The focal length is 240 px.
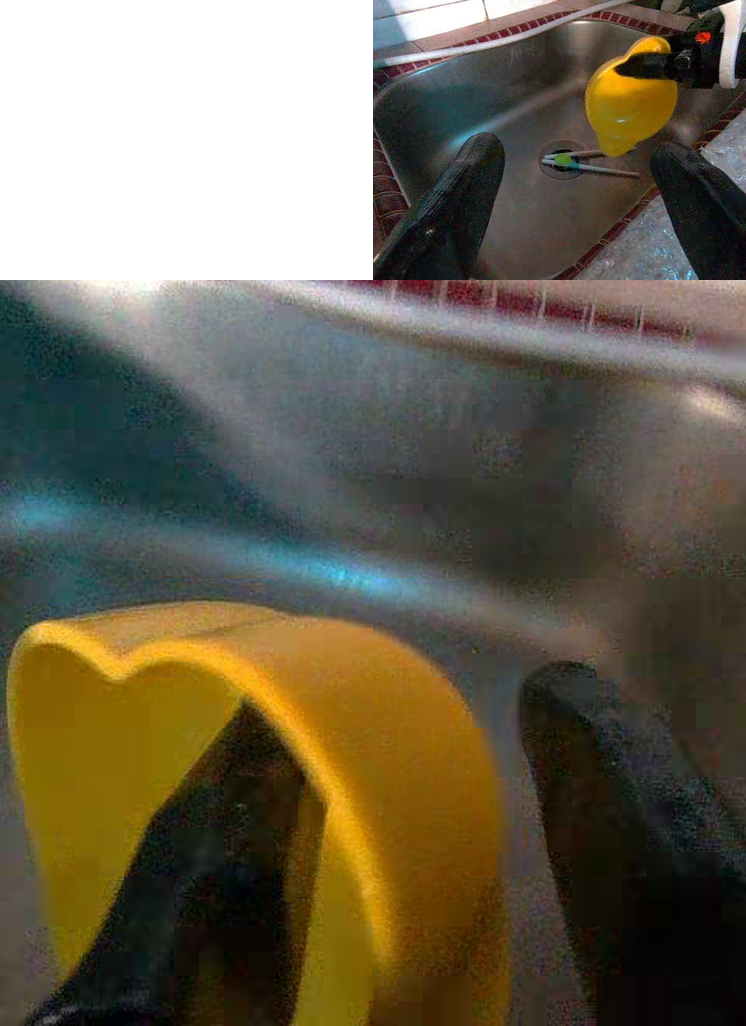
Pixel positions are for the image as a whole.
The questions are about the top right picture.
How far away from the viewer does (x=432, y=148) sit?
348 millimetres

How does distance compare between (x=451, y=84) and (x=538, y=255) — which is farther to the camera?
(x=451, y=84)

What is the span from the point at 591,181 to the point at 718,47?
0.238 m

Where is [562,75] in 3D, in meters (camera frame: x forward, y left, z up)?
(0.487, -0.002, 0.132)

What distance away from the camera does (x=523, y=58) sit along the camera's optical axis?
1.339 feet

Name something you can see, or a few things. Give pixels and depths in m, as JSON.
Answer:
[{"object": "drain", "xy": [562, 174], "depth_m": 0.370}]

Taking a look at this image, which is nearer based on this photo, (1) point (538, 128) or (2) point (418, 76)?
(2) point (418, 76)

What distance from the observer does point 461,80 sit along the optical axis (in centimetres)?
35.5

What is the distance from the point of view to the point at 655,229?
4.60 inches

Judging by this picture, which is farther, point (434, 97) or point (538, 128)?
point (538, 128)

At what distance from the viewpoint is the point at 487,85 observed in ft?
1.270

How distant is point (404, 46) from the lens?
13.83 inches

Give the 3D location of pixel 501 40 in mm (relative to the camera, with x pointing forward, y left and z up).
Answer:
(367, 94, 156)

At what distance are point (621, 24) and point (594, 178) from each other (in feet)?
0.889

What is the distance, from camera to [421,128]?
329 millimetres

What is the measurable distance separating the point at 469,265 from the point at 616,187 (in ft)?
1.018

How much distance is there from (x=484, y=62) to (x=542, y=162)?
183 millimetres

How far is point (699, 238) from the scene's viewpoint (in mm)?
71
